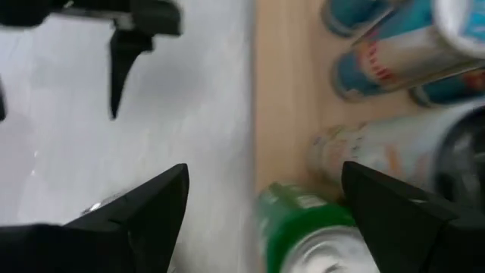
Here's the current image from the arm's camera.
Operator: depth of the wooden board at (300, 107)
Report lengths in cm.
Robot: 24.1
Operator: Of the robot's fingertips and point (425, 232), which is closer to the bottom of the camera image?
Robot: point (425, 232)
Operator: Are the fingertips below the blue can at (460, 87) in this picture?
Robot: yes
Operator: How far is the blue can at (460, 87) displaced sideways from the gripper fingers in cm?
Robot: 16.0 right
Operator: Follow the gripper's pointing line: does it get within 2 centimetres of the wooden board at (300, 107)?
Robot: no
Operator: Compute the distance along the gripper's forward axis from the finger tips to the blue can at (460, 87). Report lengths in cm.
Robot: 9.6
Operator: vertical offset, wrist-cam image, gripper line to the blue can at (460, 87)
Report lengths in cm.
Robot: 2.5 up
